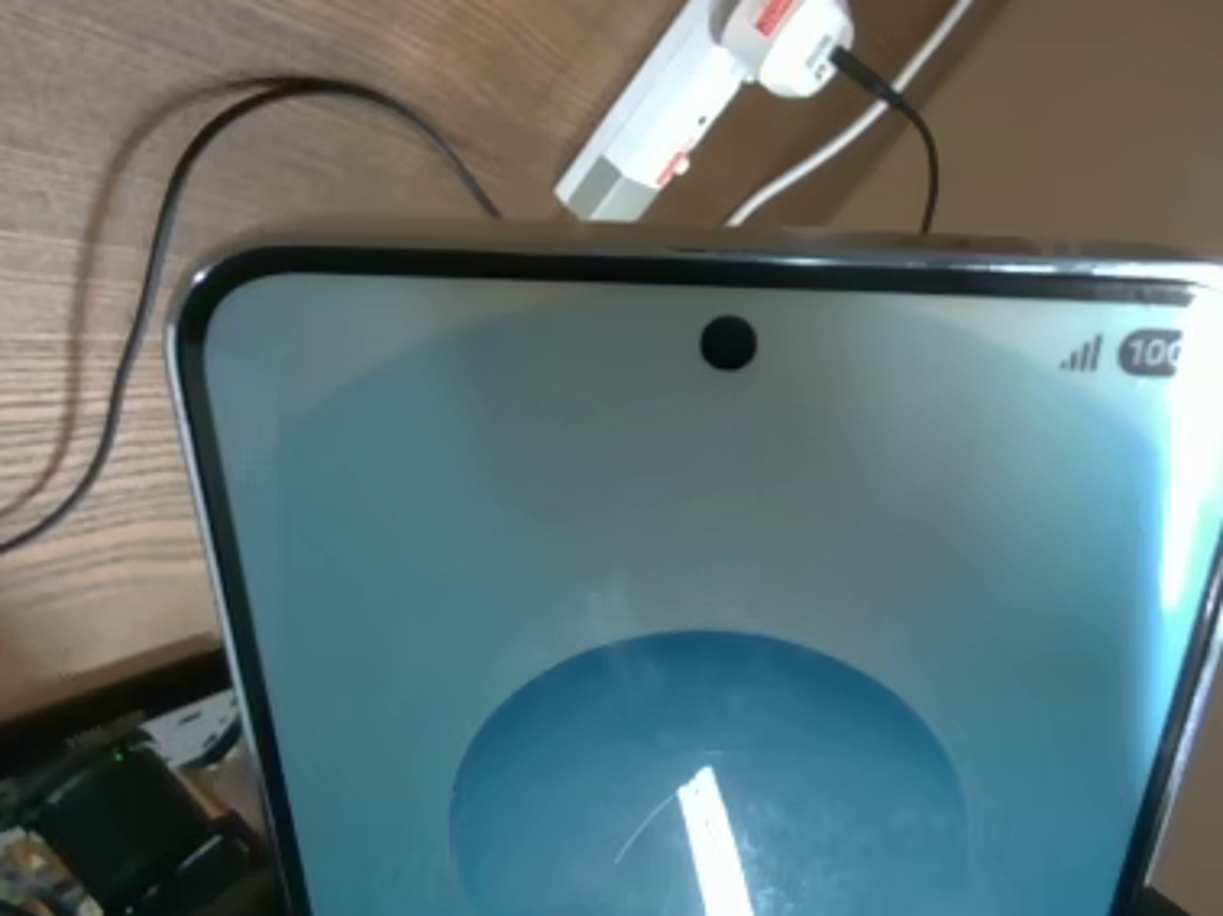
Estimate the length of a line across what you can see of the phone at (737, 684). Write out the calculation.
Real span ≈ 7.3 cm
Edges: (237, 684), (1205, 684)
Apparent span = 1205 - 237 = 968 px
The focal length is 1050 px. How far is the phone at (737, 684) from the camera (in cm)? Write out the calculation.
Depth = focal length × real span / apparent span = 1050 × 7.3 / 968 = 7.9 cm
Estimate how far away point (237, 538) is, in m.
0.074
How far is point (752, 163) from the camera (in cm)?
64.4
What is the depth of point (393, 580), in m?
0.076
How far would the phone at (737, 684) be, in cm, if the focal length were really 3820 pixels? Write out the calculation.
Depth = focal length × real span / apparent span = 3820 × 7.3 / 968 = 28.8 cm
